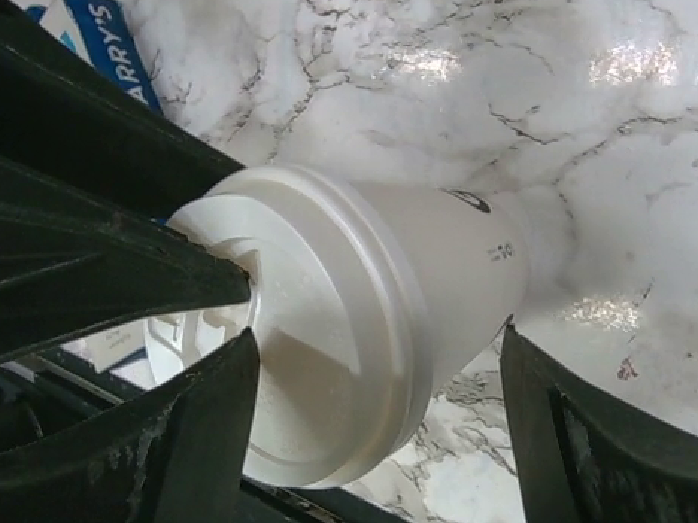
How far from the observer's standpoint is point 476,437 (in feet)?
0.831

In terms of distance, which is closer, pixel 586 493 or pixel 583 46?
pixel 586 493

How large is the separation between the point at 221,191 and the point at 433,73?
0.123m

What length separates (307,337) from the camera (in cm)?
13.9

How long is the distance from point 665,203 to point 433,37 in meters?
0.111

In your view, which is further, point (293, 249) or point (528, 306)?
point (528, 306)

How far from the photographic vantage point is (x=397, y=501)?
0.287 metres

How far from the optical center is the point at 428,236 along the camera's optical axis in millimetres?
154

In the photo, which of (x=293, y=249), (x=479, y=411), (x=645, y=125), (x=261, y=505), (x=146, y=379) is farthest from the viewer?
(x=146, y=379)

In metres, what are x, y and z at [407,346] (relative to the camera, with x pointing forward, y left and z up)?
(0.129, -0.013, -0.019)

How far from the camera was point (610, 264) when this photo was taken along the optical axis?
0.206 metres

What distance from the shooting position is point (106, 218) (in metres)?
0.139

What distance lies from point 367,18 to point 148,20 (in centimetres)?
15.2

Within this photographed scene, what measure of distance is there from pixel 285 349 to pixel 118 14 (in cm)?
28.3

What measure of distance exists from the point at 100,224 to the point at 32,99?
40mm

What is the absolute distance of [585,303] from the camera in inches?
8.42

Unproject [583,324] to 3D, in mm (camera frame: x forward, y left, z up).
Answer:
(216, -89, -24)

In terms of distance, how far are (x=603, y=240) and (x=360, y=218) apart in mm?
115

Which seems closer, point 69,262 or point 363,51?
point 69,262

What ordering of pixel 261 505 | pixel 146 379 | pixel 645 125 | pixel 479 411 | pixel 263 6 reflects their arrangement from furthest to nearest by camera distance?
pixel 146 379, pixel 261 505, pixel 263 6, pixel 479 411, pixel 645 125

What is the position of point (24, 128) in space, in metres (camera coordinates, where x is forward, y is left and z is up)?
(0.156, 0.082, 0.034)

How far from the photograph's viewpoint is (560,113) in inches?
8.21

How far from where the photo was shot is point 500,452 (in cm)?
24.7
